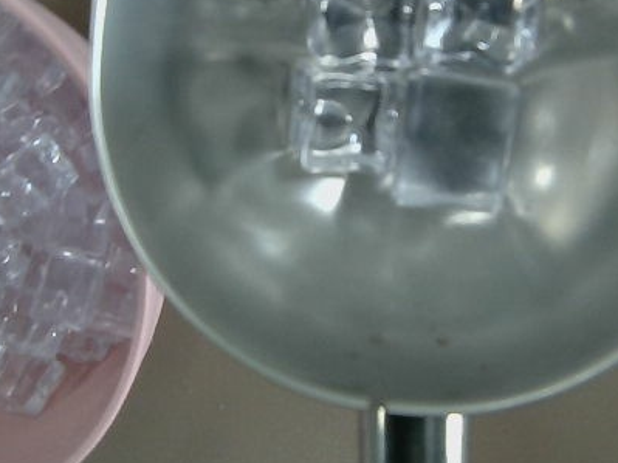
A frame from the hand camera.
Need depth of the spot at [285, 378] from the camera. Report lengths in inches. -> approximately 4.4 in
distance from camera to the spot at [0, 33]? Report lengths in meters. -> approximately 0.234 m
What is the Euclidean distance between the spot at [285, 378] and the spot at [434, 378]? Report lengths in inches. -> approximately 0.9 in
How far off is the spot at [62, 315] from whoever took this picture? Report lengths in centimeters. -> approximately 28.0 cm
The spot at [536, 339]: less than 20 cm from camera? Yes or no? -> yes
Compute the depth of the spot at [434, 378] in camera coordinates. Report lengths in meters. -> approximately 0.111 m
